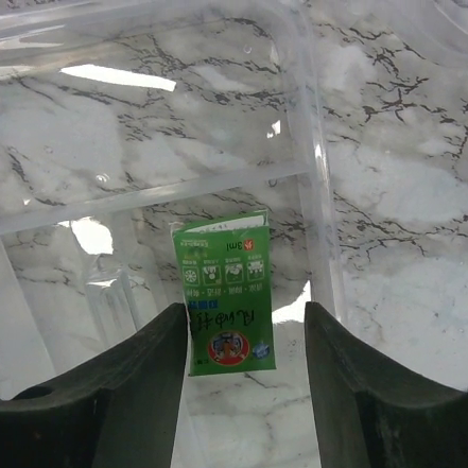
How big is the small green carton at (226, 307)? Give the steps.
Actual size ≈ 5.7 cm
Edge pixels: (219, 219), (232, 372)
Size in pixels = √((232 - 219)² + (372 - 219)²) = 154 px
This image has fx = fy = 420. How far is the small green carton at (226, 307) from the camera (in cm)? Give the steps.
Distance = focal length × actual size / size in pixels = 420 × 5.7 / 154 = 15.5 cm
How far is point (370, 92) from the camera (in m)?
0.15
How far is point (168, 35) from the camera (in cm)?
13.9
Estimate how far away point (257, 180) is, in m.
0.16
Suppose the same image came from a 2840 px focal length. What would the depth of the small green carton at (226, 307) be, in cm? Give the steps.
Distance = focal length × actual size / size in pixels = 2840 × 5.7 / 154 = 105.1 cm
